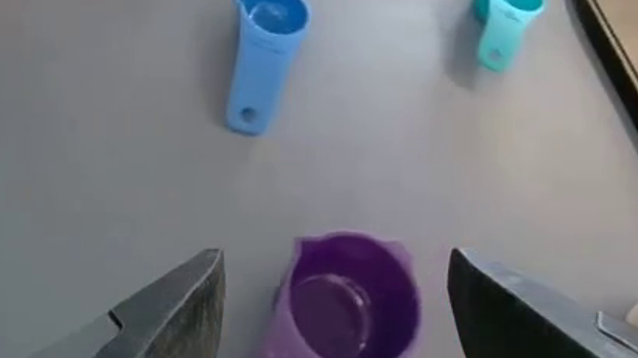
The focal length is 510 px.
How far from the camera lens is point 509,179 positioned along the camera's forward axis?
15.94 inches

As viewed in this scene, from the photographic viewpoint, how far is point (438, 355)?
12.27 inches

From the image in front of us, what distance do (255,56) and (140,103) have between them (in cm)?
8.4

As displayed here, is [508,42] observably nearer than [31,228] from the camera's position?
No

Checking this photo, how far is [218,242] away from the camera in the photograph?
0.974 feet

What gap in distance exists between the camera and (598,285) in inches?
15.15

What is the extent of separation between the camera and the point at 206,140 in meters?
0.326

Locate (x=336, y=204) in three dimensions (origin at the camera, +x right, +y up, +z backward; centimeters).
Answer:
(1.2, -1.7, -33.8)

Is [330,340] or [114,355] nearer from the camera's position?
[114,355]

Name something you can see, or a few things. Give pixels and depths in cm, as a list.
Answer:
- purple cup (349, 304): 29.6 cm

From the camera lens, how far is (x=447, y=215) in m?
0.366

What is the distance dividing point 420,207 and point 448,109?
0.102 m

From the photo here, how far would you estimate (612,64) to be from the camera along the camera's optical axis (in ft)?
1.699

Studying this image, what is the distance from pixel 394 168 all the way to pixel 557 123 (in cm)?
18.6

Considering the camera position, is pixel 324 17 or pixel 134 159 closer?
pixel 134 159

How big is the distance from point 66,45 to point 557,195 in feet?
1.252

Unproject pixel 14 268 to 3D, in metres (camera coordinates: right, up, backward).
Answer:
(-0.155, -0.046, -0.252)

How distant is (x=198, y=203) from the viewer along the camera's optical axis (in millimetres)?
304
